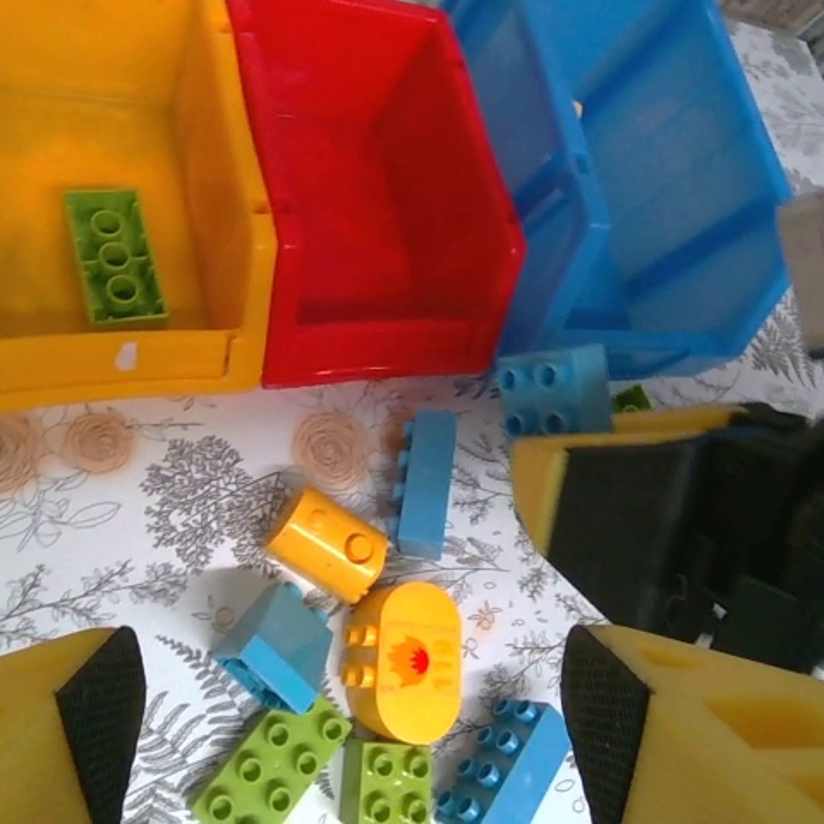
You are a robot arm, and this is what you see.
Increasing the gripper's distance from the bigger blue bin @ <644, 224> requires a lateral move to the left.
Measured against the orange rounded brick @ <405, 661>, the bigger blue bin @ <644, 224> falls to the right in the image.
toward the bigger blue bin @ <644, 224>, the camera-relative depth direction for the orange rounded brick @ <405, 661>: farther
